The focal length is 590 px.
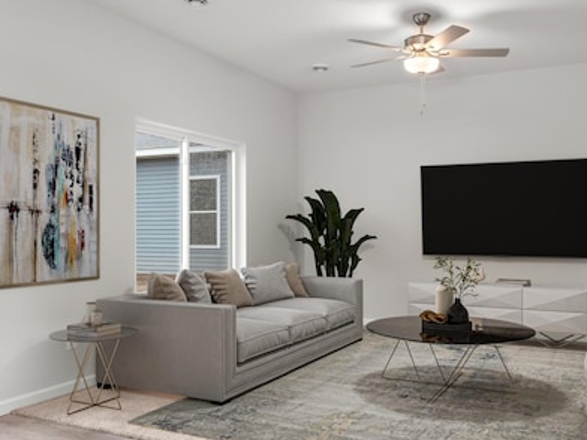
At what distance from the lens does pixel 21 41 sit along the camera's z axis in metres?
4.11

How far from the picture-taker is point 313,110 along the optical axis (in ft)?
24.0

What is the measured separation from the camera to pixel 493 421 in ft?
11.0

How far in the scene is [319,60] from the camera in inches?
234

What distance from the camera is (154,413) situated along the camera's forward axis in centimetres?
377

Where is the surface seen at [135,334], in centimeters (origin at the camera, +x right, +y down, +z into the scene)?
(-107, 79, 419)

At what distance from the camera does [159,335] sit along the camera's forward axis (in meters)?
4.12

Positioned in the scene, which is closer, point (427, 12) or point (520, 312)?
point (427, 12)

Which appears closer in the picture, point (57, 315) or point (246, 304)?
point (57, 315)

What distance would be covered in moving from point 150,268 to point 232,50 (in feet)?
7.00

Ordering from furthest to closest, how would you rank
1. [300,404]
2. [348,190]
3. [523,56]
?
[348,190], [523,56], [300,404]

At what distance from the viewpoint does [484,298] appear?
19.0ft

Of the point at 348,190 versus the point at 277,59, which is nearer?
the point at 277,59

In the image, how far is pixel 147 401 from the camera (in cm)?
405

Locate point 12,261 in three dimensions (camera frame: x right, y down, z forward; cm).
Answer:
(-178, 27, 401)

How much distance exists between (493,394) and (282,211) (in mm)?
3748

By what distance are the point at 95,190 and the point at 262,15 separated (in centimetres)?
185

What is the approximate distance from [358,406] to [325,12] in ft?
9.58

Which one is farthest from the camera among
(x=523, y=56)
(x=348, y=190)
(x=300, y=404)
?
(x=348, y=190)

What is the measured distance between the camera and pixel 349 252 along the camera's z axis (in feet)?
21.6

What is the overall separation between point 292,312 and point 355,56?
2.57m

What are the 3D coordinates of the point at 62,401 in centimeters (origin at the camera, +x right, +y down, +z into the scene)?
(-154, 123, 415)

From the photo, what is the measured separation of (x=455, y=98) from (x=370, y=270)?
2.19 meters
